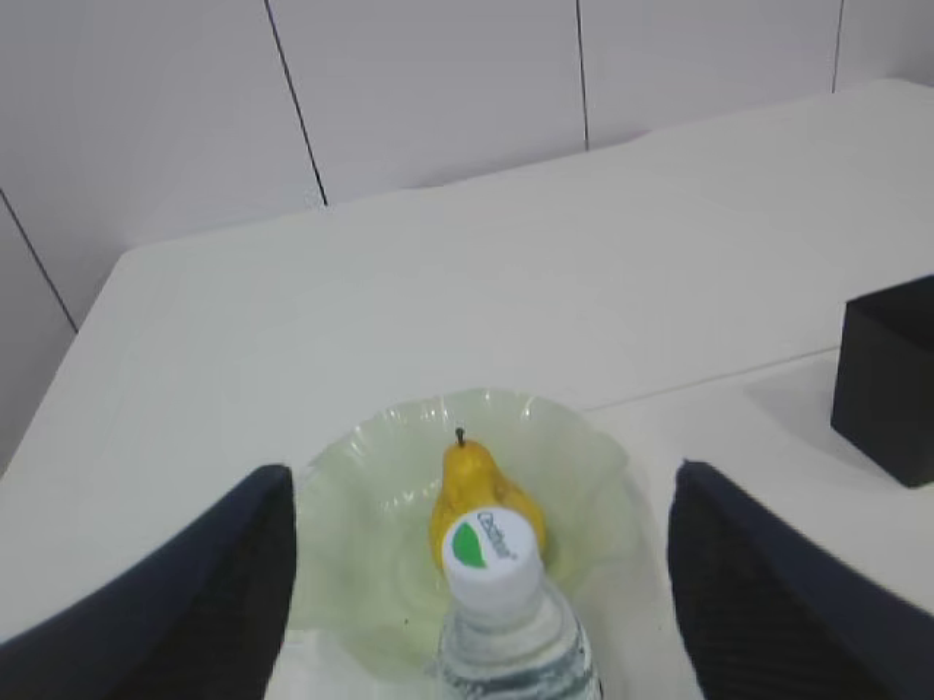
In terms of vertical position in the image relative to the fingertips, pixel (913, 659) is further down.
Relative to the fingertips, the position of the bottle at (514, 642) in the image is lower.
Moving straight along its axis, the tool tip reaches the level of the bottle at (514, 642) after 8.8 centimeters.
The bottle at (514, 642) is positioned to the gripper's right.
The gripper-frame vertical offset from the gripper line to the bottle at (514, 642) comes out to 11.5 centimeters down.
